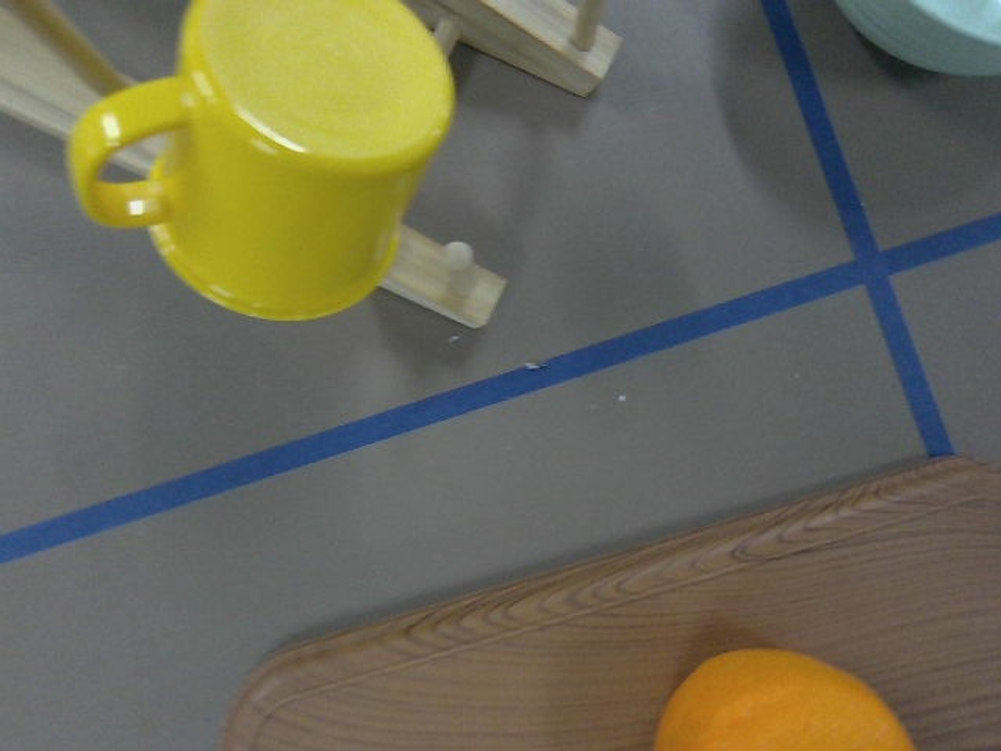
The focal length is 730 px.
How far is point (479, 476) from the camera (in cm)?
27.0
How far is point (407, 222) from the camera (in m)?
0.279
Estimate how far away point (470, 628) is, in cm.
25.1
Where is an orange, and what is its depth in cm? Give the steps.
Position in the image: (782, 711)
Endpoints: (670, 700), (882, 700)
Span in pixels = 882 - 670 = 212 px
Physical span ≈ 6.2 cm
Depth = focal length · physical span / span in pixels = 730 · 6.2 / 212 = 21.3 cm
